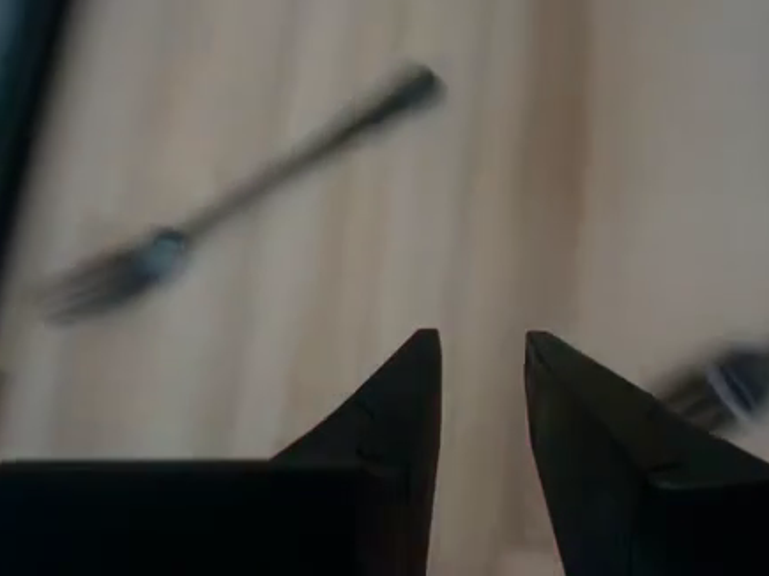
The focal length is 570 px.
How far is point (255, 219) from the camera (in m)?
0.264
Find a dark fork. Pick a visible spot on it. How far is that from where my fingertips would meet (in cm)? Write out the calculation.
Where the fingertips would meet: pixel (497, 363), depth ≈ 11.0 cm
Dark fork: pixel (105, 283), depth ≈ 26.4 cm
Forward = object depth - fingertip depth = 26.4 - 11.0 = 15.4 cm
Right of the fingertips ≈ -16.7 cm
Down from the fingertips ≈ -1.0 cm
Straight-line distance = √(forward² + right² + down²) = √(15.4² + (-16.7)² + (-1.0)²) = 22.7 cm
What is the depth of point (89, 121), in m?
0.292
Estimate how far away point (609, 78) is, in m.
0.253
